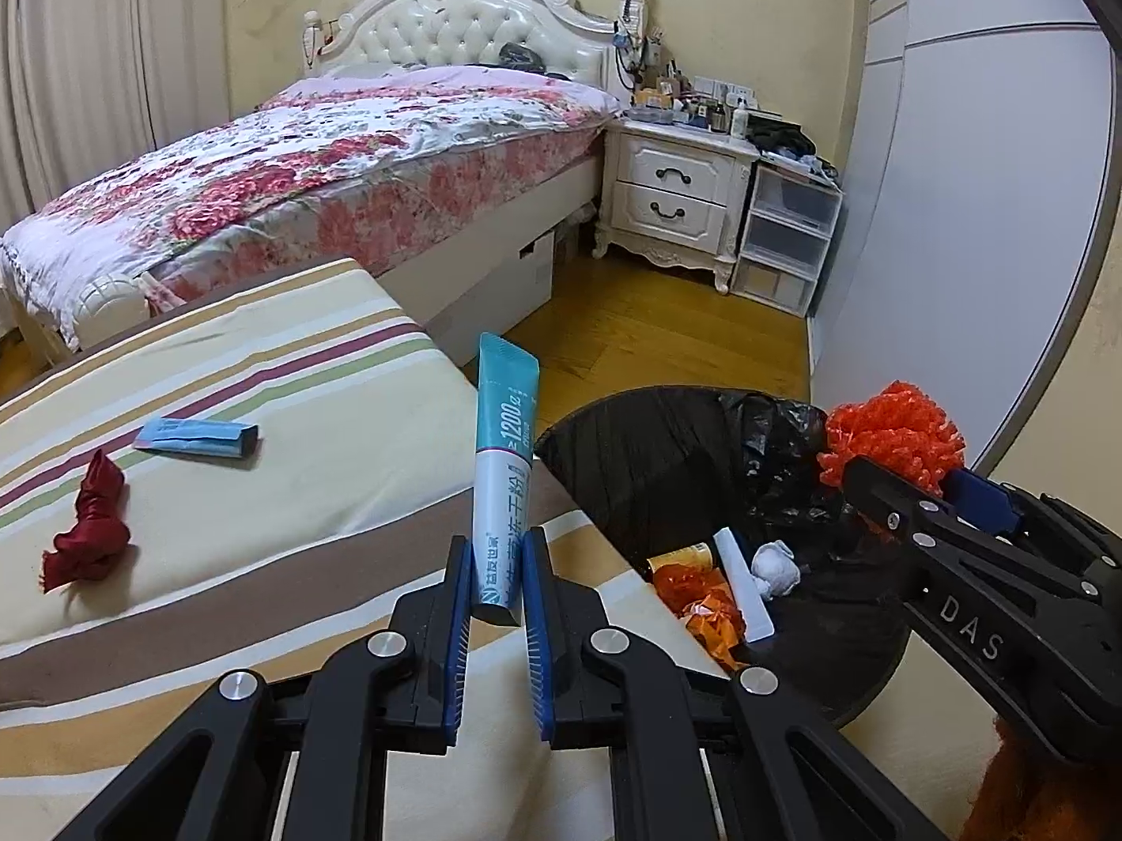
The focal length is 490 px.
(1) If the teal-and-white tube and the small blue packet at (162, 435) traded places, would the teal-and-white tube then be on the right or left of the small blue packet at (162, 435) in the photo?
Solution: left
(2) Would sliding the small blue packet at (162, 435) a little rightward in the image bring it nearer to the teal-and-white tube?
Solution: yes
